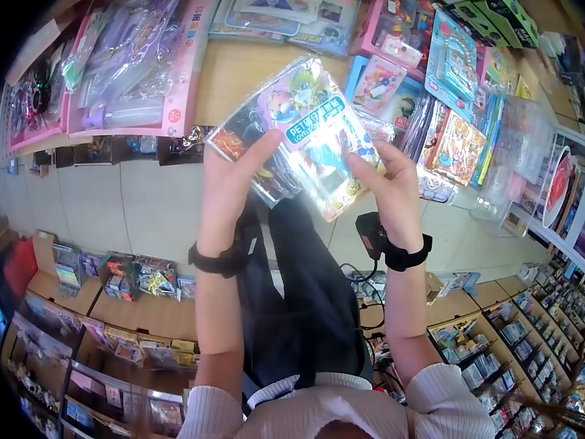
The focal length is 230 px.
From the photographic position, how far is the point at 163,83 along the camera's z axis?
18.9 centimetres

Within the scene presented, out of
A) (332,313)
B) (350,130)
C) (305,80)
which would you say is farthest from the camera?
(332,313)

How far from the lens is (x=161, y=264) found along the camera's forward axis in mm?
1100

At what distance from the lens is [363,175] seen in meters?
0.215

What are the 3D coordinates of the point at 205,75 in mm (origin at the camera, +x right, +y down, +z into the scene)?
(-120, -190, 237)

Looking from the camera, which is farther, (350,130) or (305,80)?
(350,130)

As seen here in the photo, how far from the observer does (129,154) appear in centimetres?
74.4

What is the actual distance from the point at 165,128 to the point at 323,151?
0.189 m

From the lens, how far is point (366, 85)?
0.251 metres

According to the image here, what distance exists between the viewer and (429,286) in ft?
4.549

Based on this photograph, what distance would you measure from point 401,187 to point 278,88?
154mm

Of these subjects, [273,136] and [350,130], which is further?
[350,130]

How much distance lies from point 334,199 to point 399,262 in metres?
0.113

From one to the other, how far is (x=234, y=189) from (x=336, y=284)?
44.3cm

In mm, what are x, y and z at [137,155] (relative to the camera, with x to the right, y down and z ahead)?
(-642, -263, 740)

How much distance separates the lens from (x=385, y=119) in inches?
11.64

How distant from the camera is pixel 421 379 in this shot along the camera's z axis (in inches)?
8.06

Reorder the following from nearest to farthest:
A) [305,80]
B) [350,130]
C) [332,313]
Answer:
[305,80], [350,130], [332,313]

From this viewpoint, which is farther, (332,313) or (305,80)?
(332,313)

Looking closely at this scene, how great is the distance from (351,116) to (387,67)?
0.117m

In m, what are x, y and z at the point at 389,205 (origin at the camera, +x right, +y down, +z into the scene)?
(0.097, -0.015, 0.212)

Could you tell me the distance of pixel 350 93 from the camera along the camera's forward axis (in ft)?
0.811

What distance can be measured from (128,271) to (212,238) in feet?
3.884
